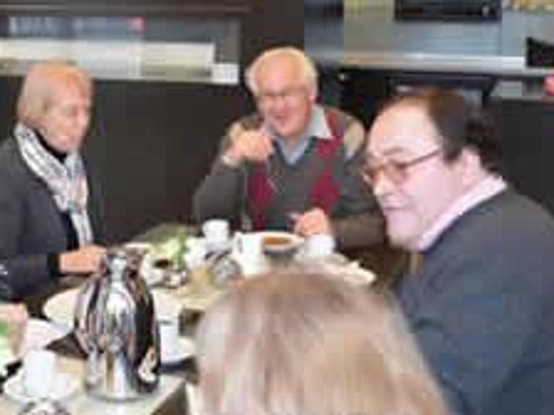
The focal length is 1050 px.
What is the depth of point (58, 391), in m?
1.84
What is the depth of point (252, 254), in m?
2.67
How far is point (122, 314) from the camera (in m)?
1.86
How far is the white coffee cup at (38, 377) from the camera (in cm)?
184.3
